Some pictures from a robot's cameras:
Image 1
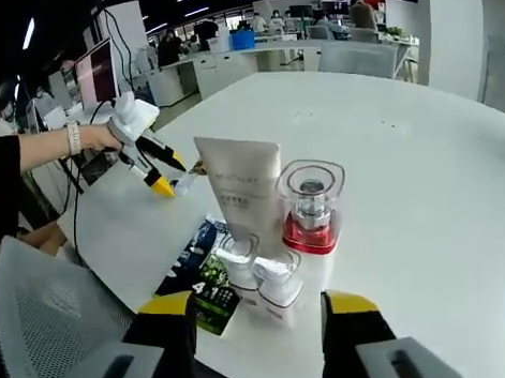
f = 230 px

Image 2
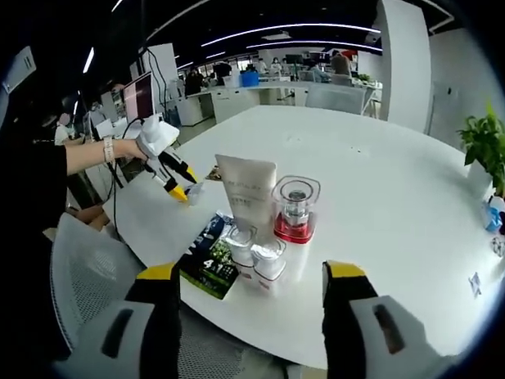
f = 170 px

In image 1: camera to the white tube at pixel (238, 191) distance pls approximately 151 millimeters
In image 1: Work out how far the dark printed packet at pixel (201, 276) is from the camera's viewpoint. approximately 267 millimeters
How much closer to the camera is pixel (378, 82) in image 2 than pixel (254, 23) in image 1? 933 millimeters
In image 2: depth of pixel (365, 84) approximately 3166 millimeters
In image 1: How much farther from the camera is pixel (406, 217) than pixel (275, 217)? approximately 123 millimeters
